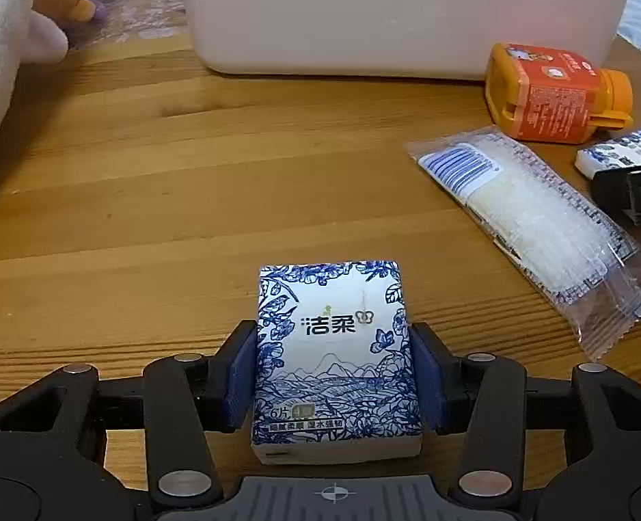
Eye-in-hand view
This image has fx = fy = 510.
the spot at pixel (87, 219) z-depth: 22.1 centimeters
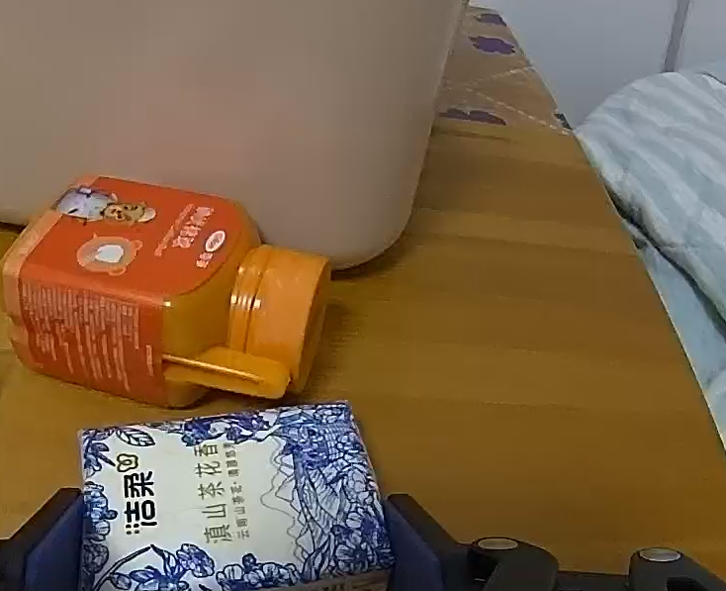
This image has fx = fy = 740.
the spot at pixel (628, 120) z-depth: 40.3 centimeters
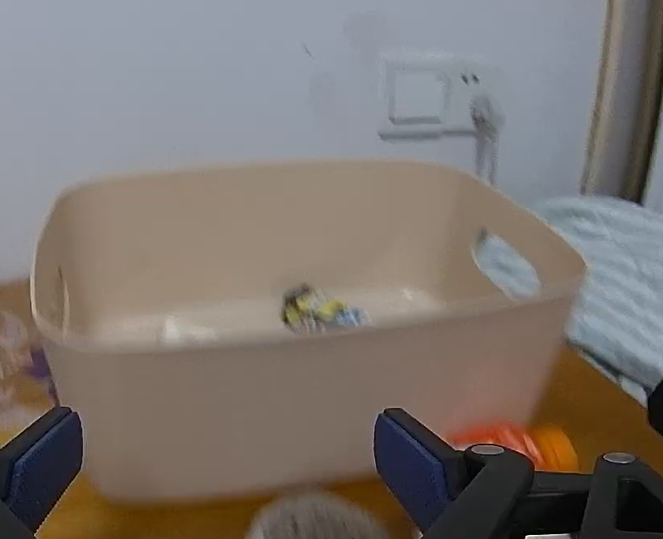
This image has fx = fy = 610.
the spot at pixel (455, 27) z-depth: 62.5 centimeters
